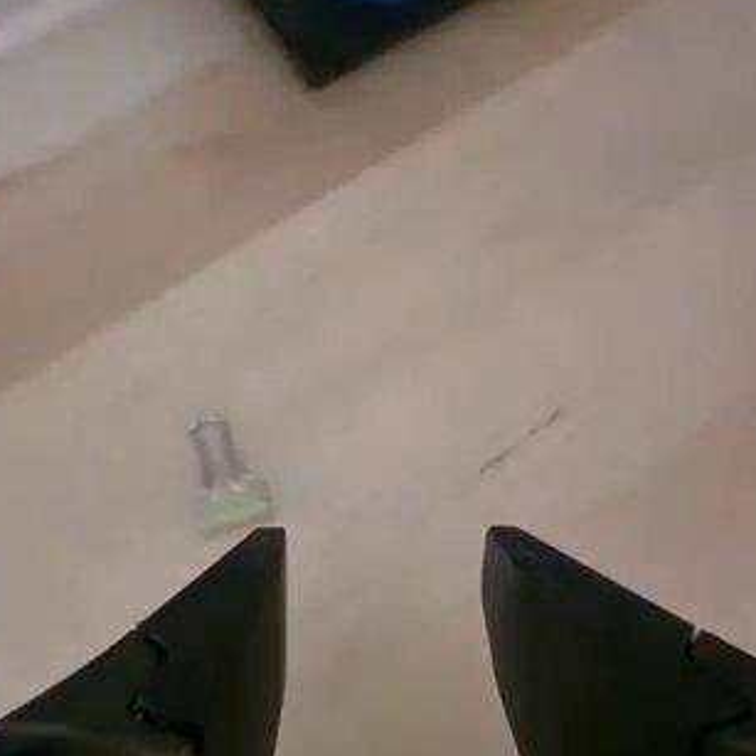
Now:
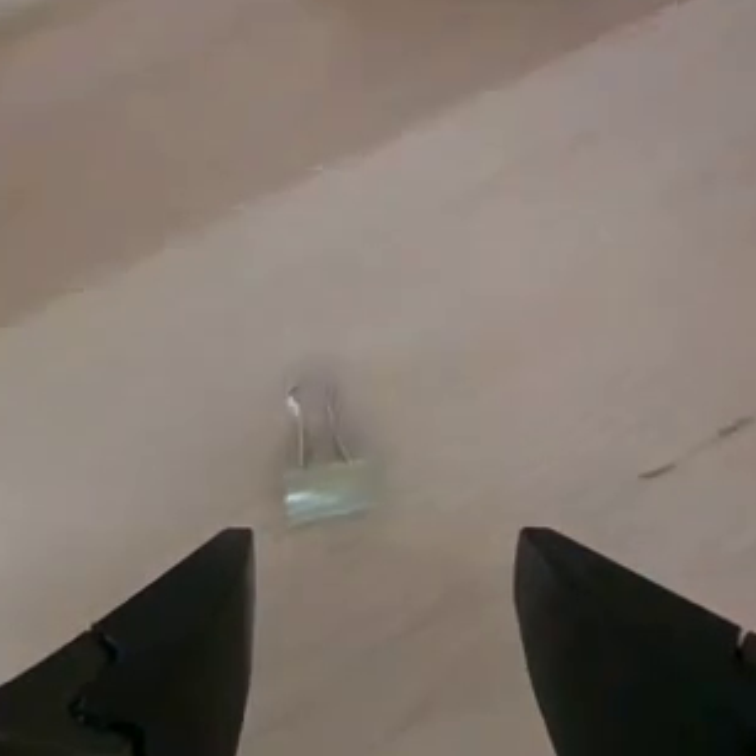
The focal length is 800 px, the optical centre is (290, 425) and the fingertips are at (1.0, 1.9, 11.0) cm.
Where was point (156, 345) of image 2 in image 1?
[84, 409]
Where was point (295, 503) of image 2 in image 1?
[205, 515]
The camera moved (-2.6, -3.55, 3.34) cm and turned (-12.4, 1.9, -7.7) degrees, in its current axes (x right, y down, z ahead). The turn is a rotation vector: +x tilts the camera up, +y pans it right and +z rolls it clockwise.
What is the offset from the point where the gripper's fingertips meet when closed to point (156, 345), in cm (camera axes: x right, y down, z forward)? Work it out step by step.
Same point in image 1: (84, 409)
Lens distortion: small
With the camera's turn undone = (84, 409) rotated by (12.4, -1.9, 7.7) degrees = (64, 201)
Parallax in y = 201 - 345 = -144 px
Pixels from centre = 201 - 425 = -224 px
Depth = (focal length × move down - pixels from centre × move ahead) / parallax = (800 × (-3.55) - (-224) × 3.34) / (-144) = (-2840 - (-748.16)) / (-144) = -2091.84 / (-144) = 14.5 cm
Right of the camera = (x - centre x) × depth / focal length = (156 - 290) × 14.5 / 800 = -2.4 cm
Down from the camera = (y - centre y) × depth / focal length = (345 - 425) × 14.5 / 800 = -1.4 cm
Offset = (right, down, depth) - fingertips = (-2.4, -1.4, 14.5) - (1.0, 1.9, 11.0) = (-3.4, -3.3, 3.5) cm
Would closing now pinch that exact spot? no
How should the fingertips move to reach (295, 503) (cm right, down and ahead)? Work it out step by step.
Same point in image 1: (205, 515)
Lens distortion: small
With the camera's turn undone = (205, 515) rotated by (12.4, -1.9, 7.7) degrees = (178, 328)
Parallax in y = 328 - 503 = -175 px
Pixels from centre = 328 - 425 = -97 px
Depth = (focal length × move down - pixels from centre × move ahead) / parallax = (800 × (-3.55) - (-97) × 3.34) / (-175) = (-2840 - (-323.98)) / (-175) = -2516.02 / (-175) = 14.4 cm
Right of the camera = (x - centre x) × depth / focal length = (295 - 290) × 14.4 / 800 = 0.1 cm
Down from the camera = (y - centre y) × depth / focal length = (503 - 425) × 14.4 / 800 = 1.4 cm
Offset = (right, down, depth) - fingertips = (0.1, 1.4, 14.4) - (1.0, 1.9, 11.0) = (-0.9, -0.5, 3.4) cm
Would closing now pinch that exact spot? no
